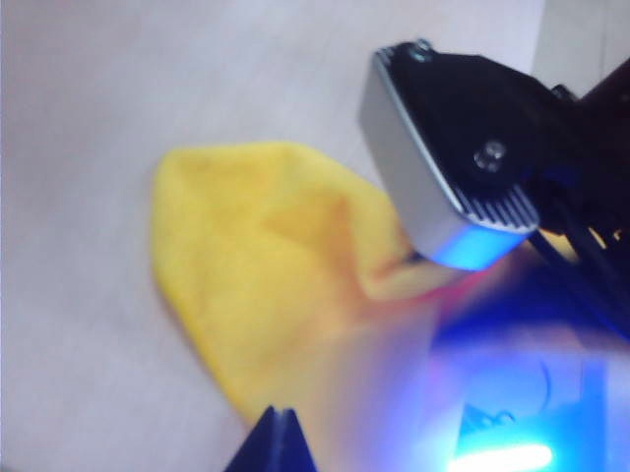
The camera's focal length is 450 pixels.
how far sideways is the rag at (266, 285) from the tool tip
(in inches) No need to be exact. 1 left
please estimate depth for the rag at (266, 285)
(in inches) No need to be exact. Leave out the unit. 10
